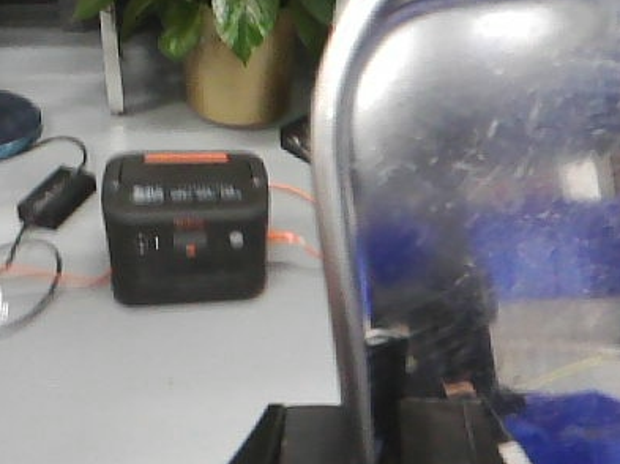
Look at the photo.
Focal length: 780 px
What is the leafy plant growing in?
The leafy plant is in a round pot.

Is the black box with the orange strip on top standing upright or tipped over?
It is standing upright on the floor.

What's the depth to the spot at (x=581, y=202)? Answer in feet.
~0.5 feet

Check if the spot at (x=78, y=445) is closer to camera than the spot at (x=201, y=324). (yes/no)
Yes

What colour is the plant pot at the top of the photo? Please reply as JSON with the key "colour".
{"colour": "gold"}

